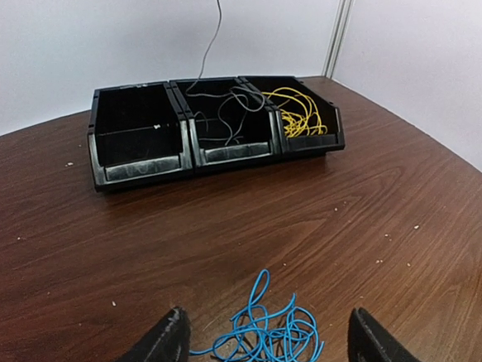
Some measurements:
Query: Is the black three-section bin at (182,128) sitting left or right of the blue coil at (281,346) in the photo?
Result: left
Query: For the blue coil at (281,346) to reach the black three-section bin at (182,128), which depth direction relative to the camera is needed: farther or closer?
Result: farther
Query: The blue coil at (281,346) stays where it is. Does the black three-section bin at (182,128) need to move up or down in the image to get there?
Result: down
